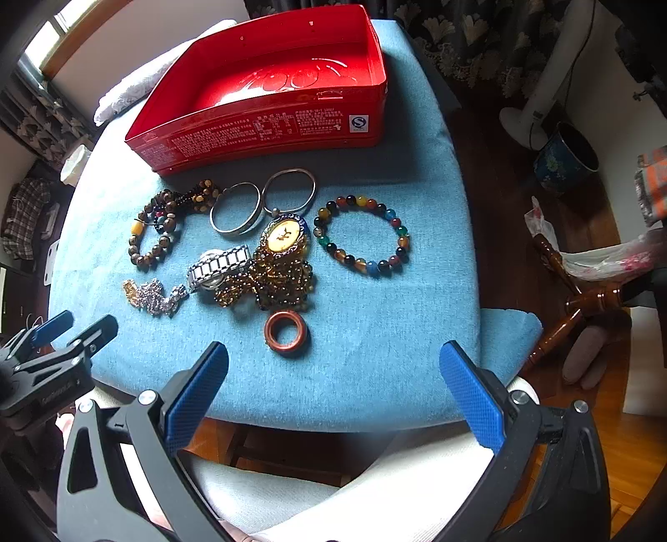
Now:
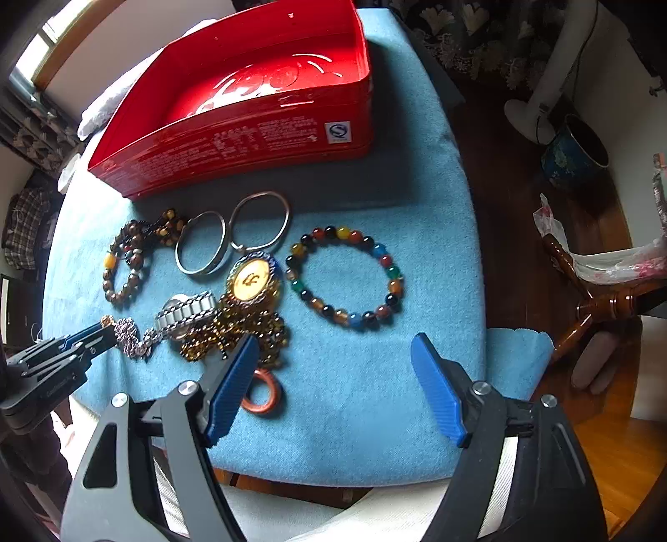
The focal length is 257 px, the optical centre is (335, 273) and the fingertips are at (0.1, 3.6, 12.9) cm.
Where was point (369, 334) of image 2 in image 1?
[383, 280]
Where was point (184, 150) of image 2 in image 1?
[226, 128]
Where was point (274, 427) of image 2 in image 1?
[298, 367]
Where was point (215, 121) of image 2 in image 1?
[258, 106]
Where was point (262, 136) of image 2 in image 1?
[297, 122]
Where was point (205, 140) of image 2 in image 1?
[247, 122]
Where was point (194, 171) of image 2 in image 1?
[230, 149]
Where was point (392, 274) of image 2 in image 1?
[401, 232]
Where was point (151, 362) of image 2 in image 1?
[176, 317]
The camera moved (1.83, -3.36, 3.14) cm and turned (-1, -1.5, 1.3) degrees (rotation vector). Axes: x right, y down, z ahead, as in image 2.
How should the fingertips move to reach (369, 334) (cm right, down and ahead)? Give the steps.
Match in image 1: (383, 280)
Lens distortion: small
Corrected for the turn = (383, 280) rotated by (1, 1.5, -1.3) degrees = (390, 274)
Disparity in y = 274 - 334 = -60 px
Pixels from centre = 274 - 273 = 1 px
Depth = (focal length × move down - pixels from centre × move ahead) / disparity = (257 × (-3.36) - 1 × 3.14) / (-60) = (-863.52 - 3.14) / (-60) = -866.66 / (-60) = 14.4 cm
Right of the camera = (x - centre x) × depth / focal length = (369 - 335) × 14.4 / 257 = 1.9 cm
Down from the camera = (y - centre y) × depth / focal length = (334 - 273) × 14.4 / 257 = 3.4 cm
Offset = (right, down, depth) - fingertips = (1.9, 3.4, 14.4) - (0.1, 3.6, 12.9) = (1.8, -0.2, 1.5) cm
Between the fingers? maybe
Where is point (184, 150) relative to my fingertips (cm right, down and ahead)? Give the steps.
Match in image 1: (226, 128)
Lens distortion: too large to triangulate
Depth by eye ≈ 14.1 cm
Right of the camera ≈ -10.5 cm
Down from the camera ≈ -8.6 cm
Offset = (right, down, depth) - fingertips = (-10.5, -8.6, 14.1) - (0.1, 3.6, 12.9) = (-10.6, -12.2, 1.2) cm
Between the fingers? no
